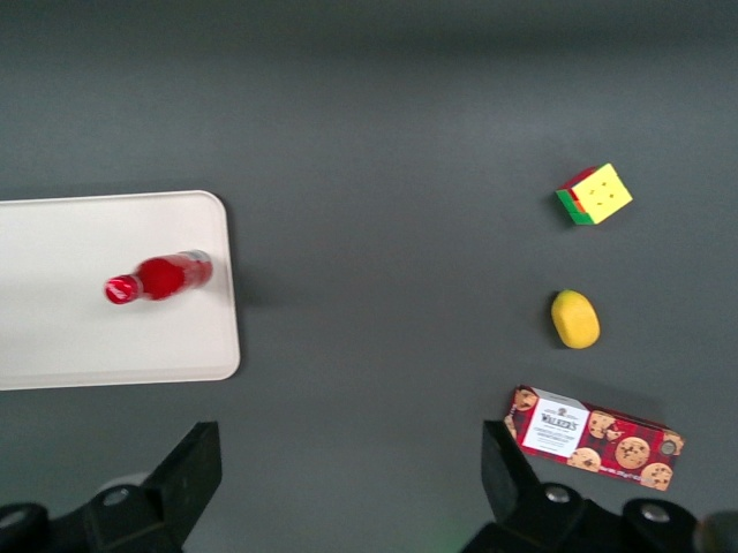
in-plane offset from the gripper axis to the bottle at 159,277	22.4 cm left, then 1.2 cm up
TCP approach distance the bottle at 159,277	32.7 cm
